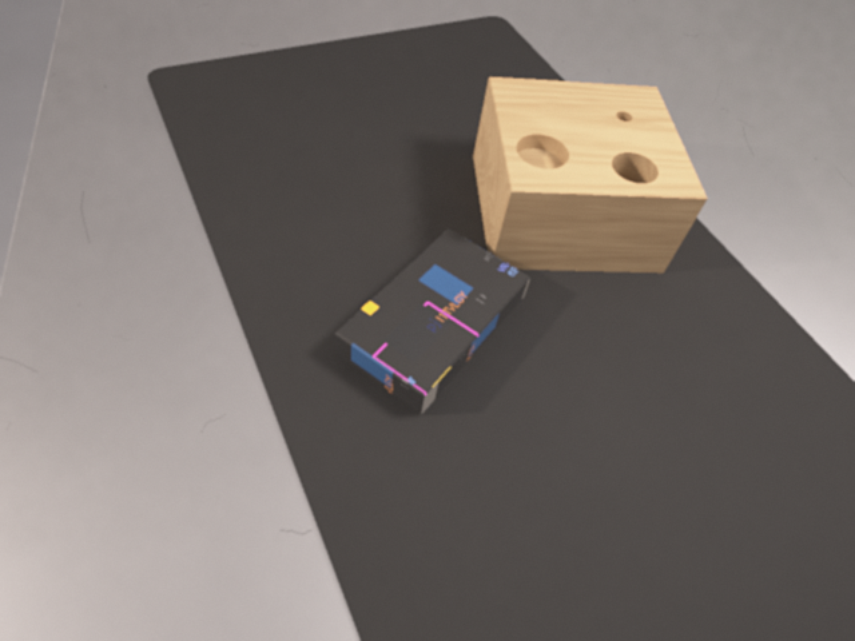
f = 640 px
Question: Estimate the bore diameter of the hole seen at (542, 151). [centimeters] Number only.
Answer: 2

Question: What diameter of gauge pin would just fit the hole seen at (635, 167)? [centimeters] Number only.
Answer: 2

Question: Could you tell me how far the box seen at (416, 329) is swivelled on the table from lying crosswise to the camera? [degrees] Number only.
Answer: 53

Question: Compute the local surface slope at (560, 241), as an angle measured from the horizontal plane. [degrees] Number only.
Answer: 90

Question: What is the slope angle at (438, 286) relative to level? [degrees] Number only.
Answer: 0

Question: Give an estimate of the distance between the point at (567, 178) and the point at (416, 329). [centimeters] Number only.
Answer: 9

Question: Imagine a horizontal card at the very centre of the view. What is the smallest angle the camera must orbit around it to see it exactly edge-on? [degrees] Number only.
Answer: 53

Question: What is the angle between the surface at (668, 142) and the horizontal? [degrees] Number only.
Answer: 0

